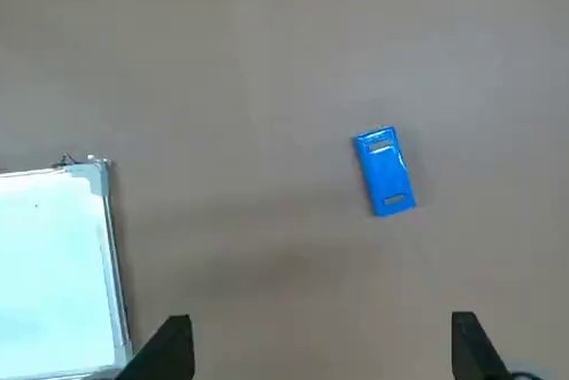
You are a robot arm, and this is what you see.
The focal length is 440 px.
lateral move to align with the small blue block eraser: 42 mm right
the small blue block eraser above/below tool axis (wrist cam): 25 mm up
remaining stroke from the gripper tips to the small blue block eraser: 410 mm
